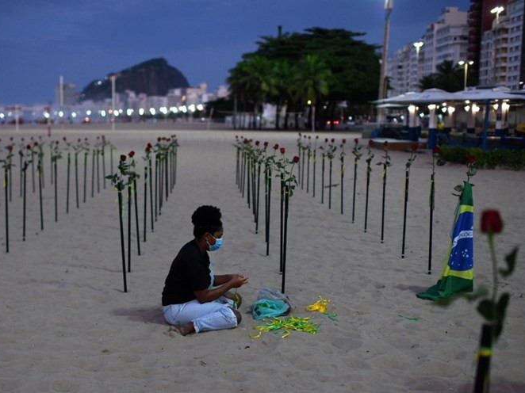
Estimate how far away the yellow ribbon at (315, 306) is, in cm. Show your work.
Opposite edges: (305, 308), (328, 308)
Real span ≈ 19.8 cm
Apparent span = 328 − 305 = 23 px
Focal length ≈ 690 px
Depth = focal length × real span / apparent span = 690 × 19.8 / 23 = 594.0 cm
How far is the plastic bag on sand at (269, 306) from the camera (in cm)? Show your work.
Opposite edges: (251, 307), (291, 307)
Real span ≈ 33.0 cm
Apparent span = 291 − 251 = 40 px
Depth = focal length × real span / apparent span = 690 × 33.0 / 40 = 569.2 cm
